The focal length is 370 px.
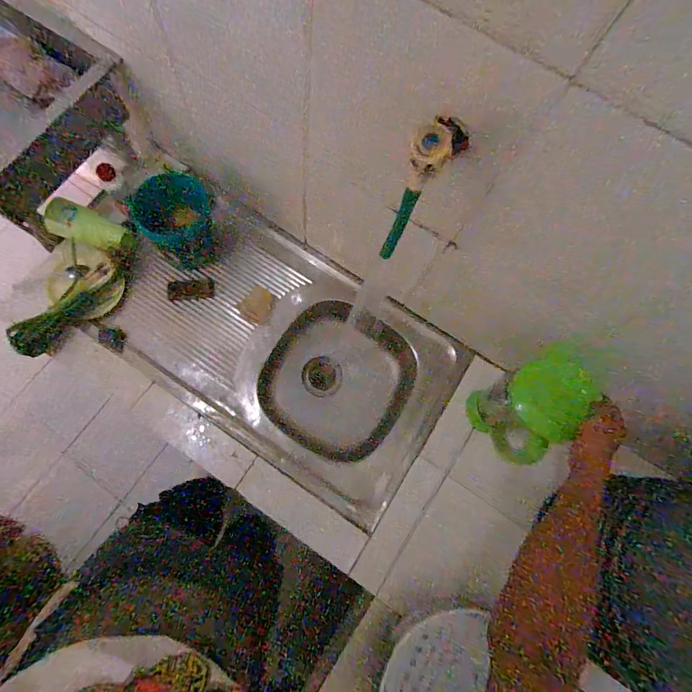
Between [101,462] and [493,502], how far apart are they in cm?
81.9

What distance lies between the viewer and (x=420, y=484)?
817mm

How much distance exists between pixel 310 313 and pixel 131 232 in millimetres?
455

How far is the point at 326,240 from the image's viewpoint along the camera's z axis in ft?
2.974

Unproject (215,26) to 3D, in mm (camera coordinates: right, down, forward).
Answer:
(-255, -620, 716)

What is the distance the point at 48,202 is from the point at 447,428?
3.239 ft

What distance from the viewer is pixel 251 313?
881 millimetres

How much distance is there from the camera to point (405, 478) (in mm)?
830

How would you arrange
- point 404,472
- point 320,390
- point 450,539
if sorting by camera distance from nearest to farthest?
1. point 450,539
2. point 404,472
3. point 320,390

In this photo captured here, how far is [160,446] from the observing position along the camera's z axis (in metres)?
0.815

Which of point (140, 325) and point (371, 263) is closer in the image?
point (140, 325)

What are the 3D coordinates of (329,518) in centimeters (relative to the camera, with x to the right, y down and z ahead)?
(-3.9, 38.3, 81.7)

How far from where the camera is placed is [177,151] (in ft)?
2.666

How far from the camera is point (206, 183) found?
0.830 metres

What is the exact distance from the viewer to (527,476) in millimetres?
724

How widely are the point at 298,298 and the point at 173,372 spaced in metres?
0.349

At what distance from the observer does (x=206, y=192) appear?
0.825m

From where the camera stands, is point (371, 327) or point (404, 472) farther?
point (371, 327)

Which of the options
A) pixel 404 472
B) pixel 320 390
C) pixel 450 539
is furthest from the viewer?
pixel 320 390

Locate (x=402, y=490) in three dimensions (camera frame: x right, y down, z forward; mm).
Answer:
(121, 315, 821)

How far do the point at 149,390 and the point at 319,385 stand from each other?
0.401m

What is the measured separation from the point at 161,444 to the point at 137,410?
9.5 cm
